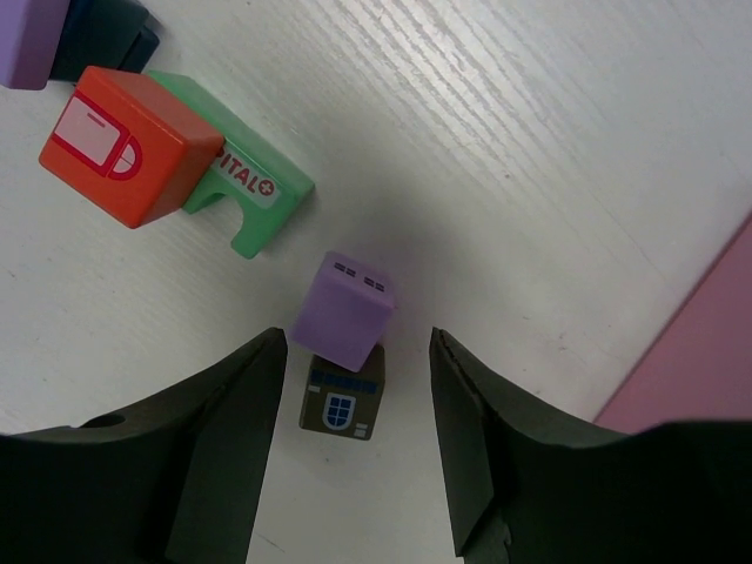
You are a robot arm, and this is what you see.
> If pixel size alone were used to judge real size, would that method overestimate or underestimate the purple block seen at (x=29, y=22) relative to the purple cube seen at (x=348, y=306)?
Overestimate
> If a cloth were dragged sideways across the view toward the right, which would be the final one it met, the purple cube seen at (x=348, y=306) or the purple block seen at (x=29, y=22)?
The purple cube
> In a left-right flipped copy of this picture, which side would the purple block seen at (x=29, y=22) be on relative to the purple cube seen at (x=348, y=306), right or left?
Right
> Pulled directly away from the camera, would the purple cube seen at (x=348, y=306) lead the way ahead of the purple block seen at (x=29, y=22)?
Yes
